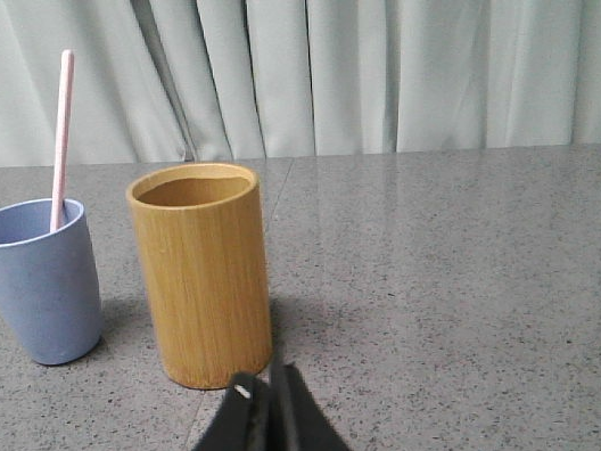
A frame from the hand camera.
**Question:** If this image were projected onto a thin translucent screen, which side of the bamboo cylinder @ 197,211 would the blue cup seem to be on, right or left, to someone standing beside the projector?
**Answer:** left

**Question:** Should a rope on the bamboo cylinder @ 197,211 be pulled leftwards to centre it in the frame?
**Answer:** no

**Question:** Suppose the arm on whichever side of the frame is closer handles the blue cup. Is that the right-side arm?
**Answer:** no

